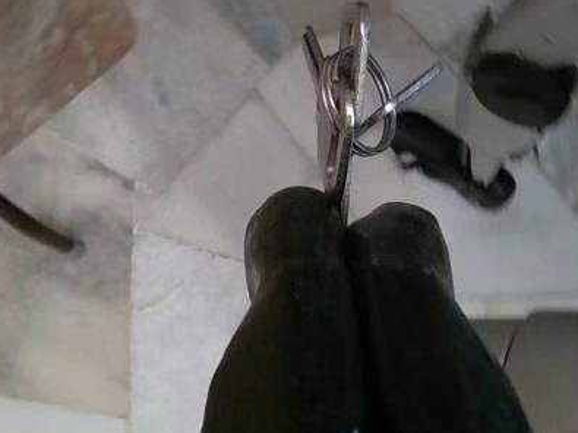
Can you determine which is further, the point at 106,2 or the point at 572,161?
the point at 572,161

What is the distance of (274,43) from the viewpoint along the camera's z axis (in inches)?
31.01

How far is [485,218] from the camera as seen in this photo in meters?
0.789

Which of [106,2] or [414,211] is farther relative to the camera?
[106,2]

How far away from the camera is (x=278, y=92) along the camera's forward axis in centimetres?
78.0

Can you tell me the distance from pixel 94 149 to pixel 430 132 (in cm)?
43.0

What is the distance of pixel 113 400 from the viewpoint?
72.1cm

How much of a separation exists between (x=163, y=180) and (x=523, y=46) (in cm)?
46.2

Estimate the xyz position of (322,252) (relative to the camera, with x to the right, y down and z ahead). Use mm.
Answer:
(5, 5, 80)

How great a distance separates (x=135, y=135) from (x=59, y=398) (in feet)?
1.095

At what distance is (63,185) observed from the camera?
2.428 feet

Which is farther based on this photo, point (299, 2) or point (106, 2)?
point (299, 2)

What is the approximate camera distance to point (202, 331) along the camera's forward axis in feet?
2.423

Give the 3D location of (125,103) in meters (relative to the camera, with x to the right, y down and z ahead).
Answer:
(-0.209, -0.144, 0.758)

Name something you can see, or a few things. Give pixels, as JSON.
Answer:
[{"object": "keys", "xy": [348, 106]}]

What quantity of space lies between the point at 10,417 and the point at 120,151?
1.131ft

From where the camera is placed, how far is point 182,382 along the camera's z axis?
0.730m

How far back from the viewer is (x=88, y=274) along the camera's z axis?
2.401 ft
